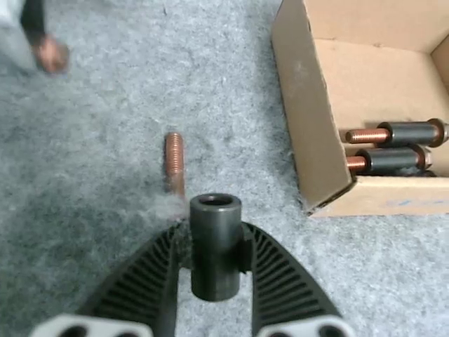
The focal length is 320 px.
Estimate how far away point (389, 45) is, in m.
0.260
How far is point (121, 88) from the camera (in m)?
0.191
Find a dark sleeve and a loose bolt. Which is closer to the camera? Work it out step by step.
Dark sleeve: at (215, 260), depth: about 11.4 cm
Loose bolt: at (173, 164), depth: about 17.2 cm
Comparison: 11.4 < 17.2
Closer: dark sleeve
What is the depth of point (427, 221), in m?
0.200
